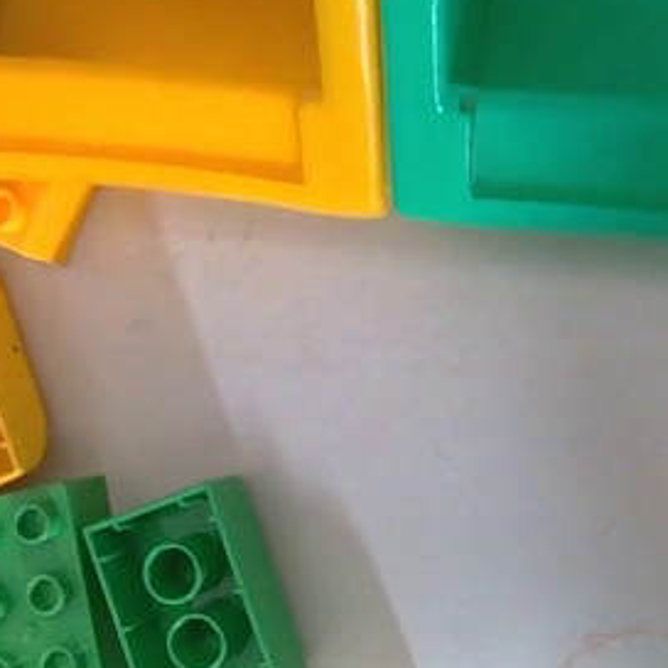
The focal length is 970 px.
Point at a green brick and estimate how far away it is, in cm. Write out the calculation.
Pixel: (195, 593)
Endpoints: (119, 633), (278, 579)
Apparent size = sqrt((278 - 119)**2 + (633 - 579)**2) = 168 px
Real size ~ 3.6 cm
Depth = focal length * real size / apparent size = 970 * 3.6 / 168 = 20.8 cm
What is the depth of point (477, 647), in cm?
21.4
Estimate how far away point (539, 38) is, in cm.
21.1
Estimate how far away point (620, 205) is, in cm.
17.6
